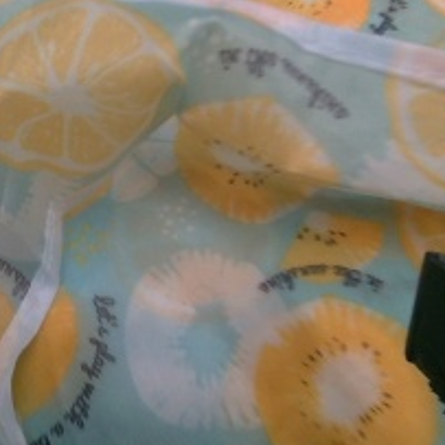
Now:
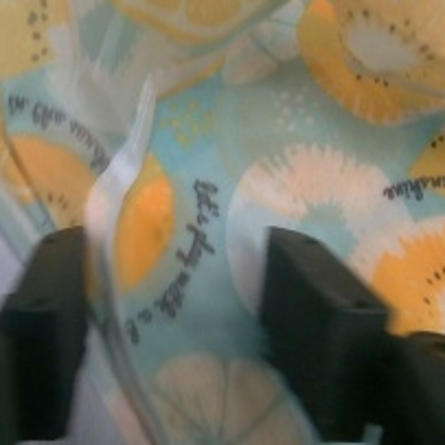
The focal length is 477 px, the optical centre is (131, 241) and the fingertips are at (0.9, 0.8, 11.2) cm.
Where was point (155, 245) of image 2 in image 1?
[64, 361]
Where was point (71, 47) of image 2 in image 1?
out of view
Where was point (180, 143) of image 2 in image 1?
[79, 263]
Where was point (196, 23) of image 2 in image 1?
[80, 162]
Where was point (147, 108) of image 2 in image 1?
[55, 230]
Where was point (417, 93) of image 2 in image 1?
[281, 191]
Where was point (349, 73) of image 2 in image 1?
[223, 178]
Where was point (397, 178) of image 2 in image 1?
[271, 272]
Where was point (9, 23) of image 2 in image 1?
out of view
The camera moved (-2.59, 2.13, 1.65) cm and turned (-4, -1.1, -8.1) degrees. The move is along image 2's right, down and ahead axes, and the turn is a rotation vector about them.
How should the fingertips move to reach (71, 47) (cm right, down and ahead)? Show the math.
Match in image 1: out of view, so can't triangulate
Depth by eye ≈ 12.9 cm
Right of the camera = (x - centre x) × depth / focal length = (71 - 131) × 12.9 / 477 = -1.6 cm
Down from the camera = (y - centre y) × depth / focal length = (47 - 241) × 12.9 / 477 = -5.2 cm
Offset = (right, down, depth) - fingertips = (-1.6, -5.2, 12.9) - (0.9, 0.8, 11.2) = (-2.5, -6.0, 1.7) cm
Between the fingers? no
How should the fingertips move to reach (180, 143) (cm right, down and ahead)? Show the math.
Match in image 1: (79, 263)
Lens distortion: small
Without the rotation = (79, 263) rotated by (4, 1.1, 8.1) degrees = (88, 223)
Shift in x = 88 - 180 = -92 px
Pixels from centre = 88 - 131 = -43 px
Depth = (focal length × move right - pixels from centre × move ahead) / shift = (477 × (-2.59) - (-43) × 1.65) / (-92) = (-1235.43 - (-70.95)) / (-92) = -1164.48 / (-92) = 12.7 cm
Right of the camera = (x - centre x) × depth / focal length = (180 - 131) × 12.7 / 477 = 1.3 cm
Down from the camera = (y - centre y) × depth / focal length = (143 - 241) × 12.7 / 477 = -2.6 cm
Offset = (right, down, depth) - fingertips = (1.3, -2.6, 12.7) - (0.9, 0.8, 11.2) = (0.4, -3.4, 1.5) cm
Between the fingers? no
